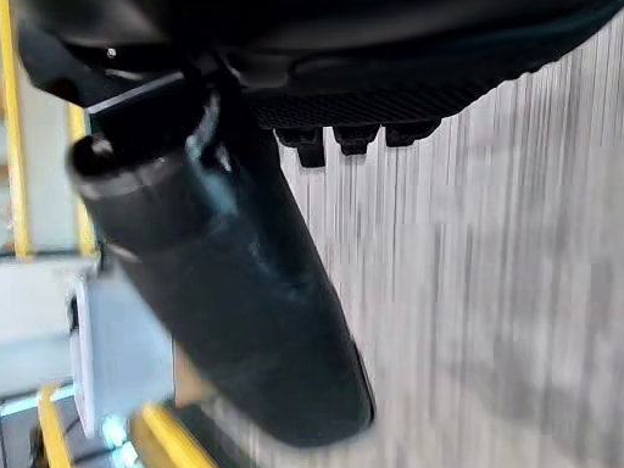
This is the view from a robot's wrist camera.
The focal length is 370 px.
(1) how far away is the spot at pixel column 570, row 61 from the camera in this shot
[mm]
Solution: 539mm
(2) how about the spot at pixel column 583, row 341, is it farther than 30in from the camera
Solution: no
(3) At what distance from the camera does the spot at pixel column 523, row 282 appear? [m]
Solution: 0.597m
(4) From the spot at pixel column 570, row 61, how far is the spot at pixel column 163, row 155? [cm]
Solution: 66.7cm
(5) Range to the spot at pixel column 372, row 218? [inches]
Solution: 33.4in
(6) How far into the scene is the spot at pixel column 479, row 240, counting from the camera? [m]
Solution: 0.654m
